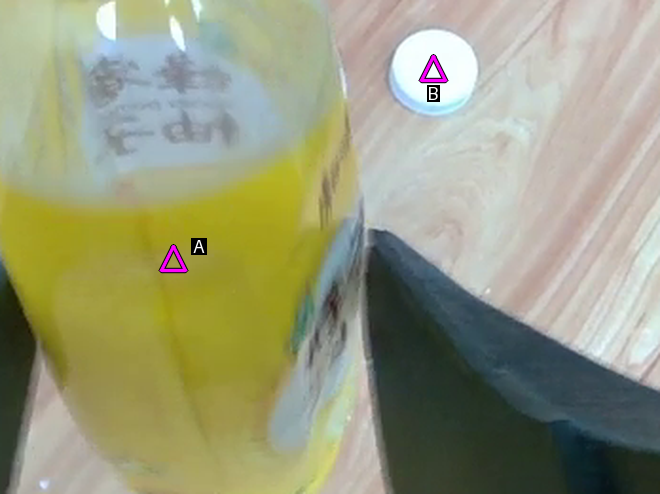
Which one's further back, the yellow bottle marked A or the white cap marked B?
The white cap

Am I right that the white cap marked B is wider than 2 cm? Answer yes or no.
Yes

